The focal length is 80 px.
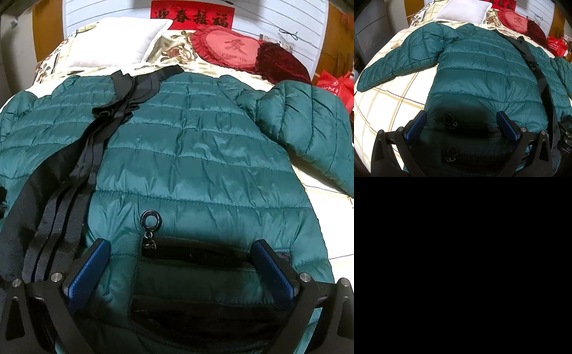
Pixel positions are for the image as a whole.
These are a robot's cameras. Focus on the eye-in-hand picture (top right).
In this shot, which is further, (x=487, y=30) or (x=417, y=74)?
(x=487, y=30)

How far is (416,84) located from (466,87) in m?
0.10

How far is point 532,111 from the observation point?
91 mm

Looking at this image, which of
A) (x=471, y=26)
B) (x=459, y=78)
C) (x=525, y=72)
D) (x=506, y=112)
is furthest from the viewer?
(x=471, y=26)

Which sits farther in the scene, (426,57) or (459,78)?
(426,57)

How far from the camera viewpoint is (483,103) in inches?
3.99

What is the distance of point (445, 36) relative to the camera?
0.571ft

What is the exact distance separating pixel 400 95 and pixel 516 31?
107.5cm

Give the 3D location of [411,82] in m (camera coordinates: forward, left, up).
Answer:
(0.150, 0.105, 0.014)

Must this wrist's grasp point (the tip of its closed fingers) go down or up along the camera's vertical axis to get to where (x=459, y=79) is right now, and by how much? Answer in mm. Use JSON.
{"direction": "up", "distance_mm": 49}

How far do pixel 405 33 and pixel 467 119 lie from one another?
579 mm

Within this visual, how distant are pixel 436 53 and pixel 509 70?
0.15 metres

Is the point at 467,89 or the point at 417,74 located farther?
the point at 417,74

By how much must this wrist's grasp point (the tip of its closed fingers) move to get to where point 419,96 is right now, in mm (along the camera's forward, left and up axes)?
(3, 75, 22)

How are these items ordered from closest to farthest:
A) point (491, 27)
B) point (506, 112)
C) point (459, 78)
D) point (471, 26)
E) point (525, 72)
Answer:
point (506, 112)
point (459, 78)
point (525, 72)
point (471, 26)
point (491, 27)

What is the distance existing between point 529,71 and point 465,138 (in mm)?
190

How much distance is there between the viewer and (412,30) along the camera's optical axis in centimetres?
36.4

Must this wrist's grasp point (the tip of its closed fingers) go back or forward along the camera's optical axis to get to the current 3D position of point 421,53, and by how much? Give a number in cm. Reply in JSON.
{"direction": "forward", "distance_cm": 2.5}

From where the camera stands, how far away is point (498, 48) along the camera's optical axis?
176 millimetres

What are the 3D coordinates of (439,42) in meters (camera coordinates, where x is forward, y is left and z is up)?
(0.168, 0.051, 0.108)

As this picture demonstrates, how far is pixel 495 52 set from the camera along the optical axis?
0.16 m

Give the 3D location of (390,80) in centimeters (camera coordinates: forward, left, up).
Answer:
(15.3, 17.9, 2.3)

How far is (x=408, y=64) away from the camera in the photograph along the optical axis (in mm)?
150

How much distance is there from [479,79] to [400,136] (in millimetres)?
117

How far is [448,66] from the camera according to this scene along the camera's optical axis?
0.435 feet

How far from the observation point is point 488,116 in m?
0.09

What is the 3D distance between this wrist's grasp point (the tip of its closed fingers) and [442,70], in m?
0.07
